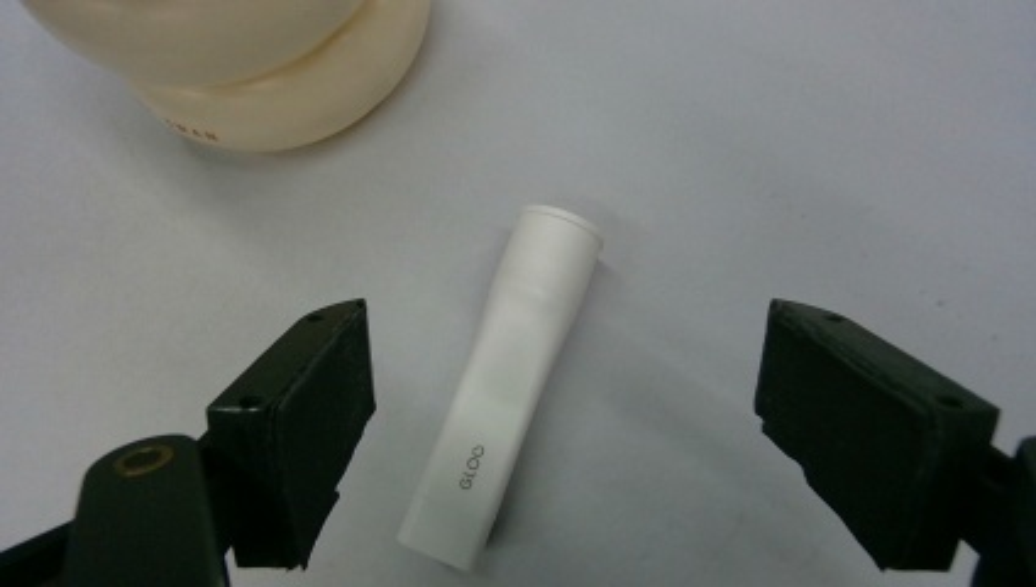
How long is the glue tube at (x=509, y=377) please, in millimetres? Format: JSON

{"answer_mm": 95}

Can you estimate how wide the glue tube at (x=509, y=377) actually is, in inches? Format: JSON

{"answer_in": 0.8}

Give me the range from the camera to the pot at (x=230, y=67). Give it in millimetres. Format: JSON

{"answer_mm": 133}

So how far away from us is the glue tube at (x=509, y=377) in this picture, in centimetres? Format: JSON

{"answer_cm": 13.9}

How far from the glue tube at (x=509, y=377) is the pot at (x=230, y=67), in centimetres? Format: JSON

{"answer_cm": 10.6}

